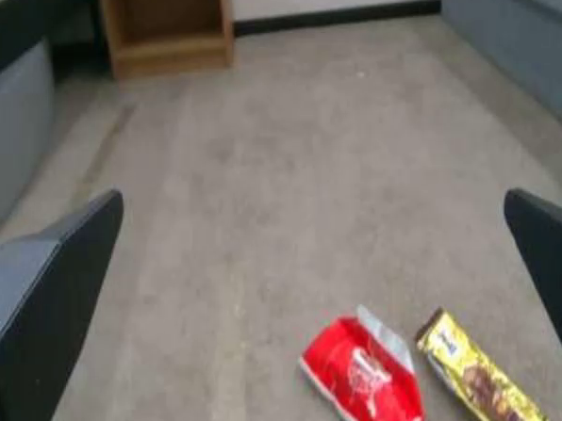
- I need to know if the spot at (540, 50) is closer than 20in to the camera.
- no
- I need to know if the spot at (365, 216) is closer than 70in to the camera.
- yes
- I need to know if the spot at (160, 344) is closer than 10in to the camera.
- no
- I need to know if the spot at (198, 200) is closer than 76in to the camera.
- yes
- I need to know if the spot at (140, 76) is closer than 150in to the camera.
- yes
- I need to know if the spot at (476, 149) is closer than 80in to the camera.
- yes
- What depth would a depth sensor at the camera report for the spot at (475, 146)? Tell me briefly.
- About 40.0in.
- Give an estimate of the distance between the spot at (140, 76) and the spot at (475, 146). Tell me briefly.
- About 42.7in apart.
